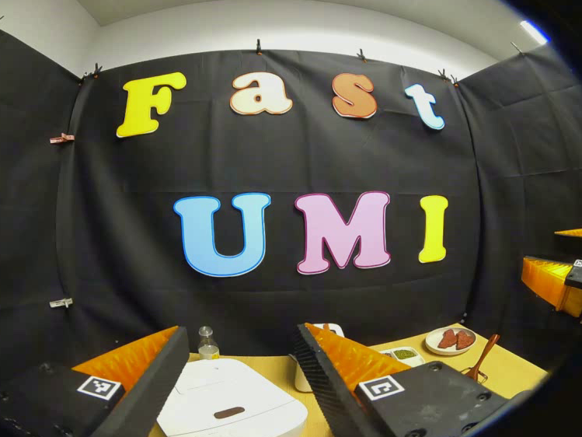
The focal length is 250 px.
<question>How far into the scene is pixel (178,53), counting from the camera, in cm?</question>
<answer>Pixel (178,53) sits about 80.3 centimetres away.</answer>
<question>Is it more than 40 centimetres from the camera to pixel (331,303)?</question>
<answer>Yes.</answer>
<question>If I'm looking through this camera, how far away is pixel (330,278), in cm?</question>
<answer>I'd estimate 85.3 centimetres.</answer>
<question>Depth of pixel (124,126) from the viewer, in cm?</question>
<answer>74.1 centimetres, roughly.</answer>
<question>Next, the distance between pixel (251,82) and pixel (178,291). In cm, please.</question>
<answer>It's about 95.0 centimetres.</answer>
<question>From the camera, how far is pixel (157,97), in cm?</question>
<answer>About 77.0 centimetres from the camera.</answer>
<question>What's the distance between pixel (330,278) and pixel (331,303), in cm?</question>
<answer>Approximately 10.5 centimetres.</answer>
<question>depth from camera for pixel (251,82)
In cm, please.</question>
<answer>That's 85.1 centimetres.</answer>
